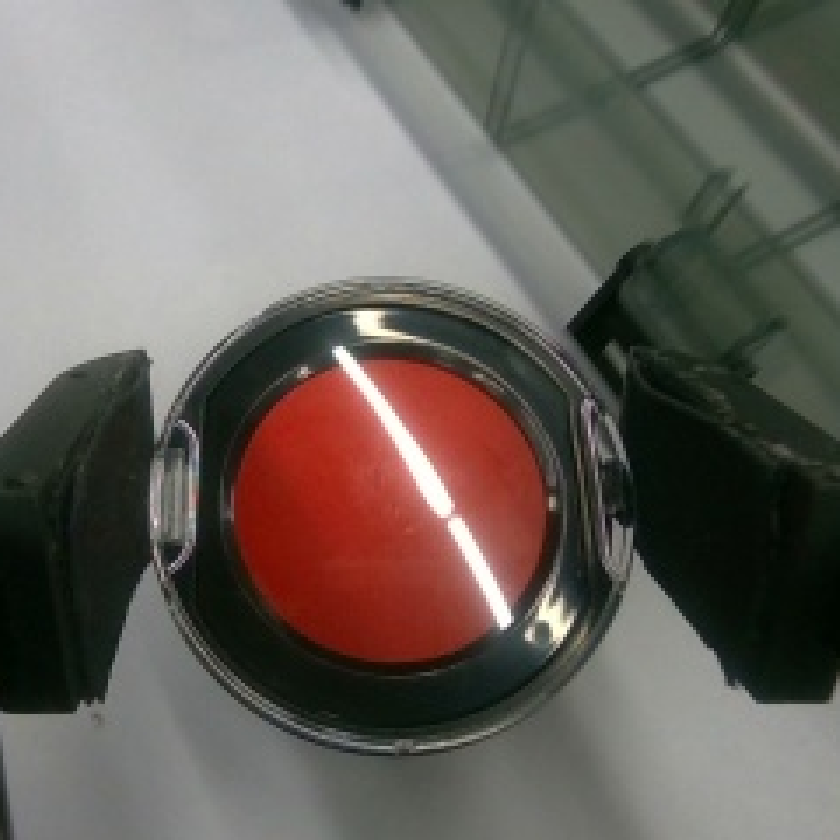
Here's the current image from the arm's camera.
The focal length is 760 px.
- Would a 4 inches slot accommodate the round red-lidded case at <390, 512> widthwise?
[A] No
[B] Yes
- B
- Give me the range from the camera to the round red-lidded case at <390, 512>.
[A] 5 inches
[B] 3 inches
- B
